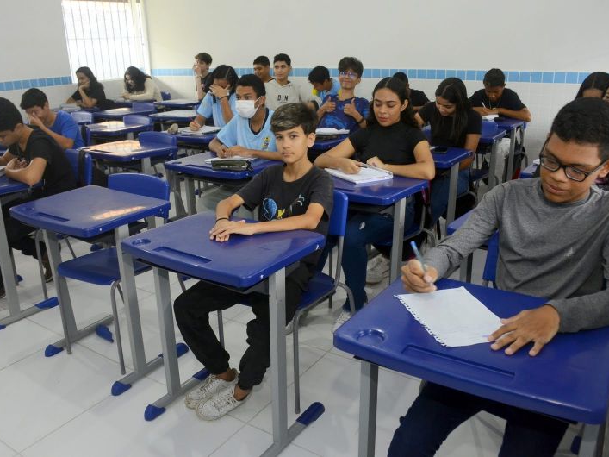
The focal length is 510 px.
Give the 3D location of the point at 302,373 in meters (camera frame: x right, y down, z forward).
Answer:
(-0.01, 0.65, 2.27)

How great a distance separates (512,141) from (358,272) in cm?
262

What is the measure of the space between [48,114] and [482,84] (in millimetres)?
4022

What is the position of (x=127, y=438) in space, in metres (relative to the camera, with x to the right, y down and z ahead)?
(-0.67, 0.79, 1.92)

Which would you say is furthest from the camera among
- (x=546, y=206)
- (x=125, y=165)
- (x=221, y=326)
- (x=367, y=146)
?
(x=125, y=165)

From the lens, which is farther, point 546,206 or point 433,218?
point 433,218

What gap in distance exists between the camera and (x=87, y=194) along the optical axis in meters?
2.38

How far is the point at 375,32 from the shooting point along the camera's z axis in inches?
225

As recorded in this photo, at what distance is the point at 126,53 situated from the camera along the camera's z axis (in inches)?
302

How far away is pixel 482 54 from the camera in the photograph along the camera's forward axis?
16.9 ft

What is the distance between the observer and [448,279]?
140cm

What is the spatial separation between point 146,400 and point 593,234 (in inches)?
69.8

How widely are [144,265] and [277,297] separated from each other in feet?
2.99

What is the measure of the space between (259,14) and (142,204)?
5128 millimetres

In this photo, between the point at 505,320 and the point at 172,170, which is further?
the point at 172,170

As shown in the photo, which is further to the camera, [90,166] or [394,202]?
[90,166]

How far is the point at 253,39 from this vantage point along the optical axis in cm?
675

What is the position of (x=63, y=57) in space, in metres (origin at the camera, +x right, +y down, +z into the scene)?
(-3.15, -2.23, 6.70)

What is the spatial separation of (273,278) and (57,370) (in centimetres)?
136

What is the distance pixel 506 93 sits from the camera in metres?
4.76

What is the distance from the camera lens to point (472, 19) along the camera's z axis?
5086mm

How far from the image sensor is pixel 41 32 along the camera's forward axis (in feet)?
20.9

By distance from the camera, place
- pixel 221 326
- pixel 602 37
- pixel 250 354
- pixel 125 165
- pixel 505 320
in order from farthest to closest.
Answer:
1. pixel 602 37
2. pixel 125 165
3. pixel 221 326
4. pixel 250 354
5. pixel 505 320
